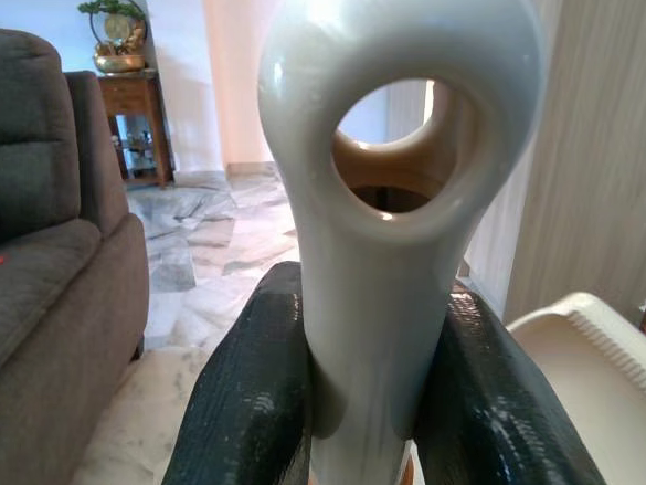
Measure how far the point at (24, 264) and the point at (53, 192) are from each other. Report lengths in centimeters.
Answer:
16.7 cm.
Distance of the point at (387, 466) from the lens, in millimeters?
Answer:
83 mm.
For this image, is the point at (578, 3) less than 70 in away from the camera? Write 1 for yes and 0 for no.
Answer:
1
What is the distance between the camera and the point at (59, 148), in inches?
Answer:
36.2 in.
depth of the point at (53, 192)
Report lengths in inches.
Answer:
36.1 in.
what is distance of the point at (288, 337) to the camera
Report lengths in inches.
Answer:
2.7 in.
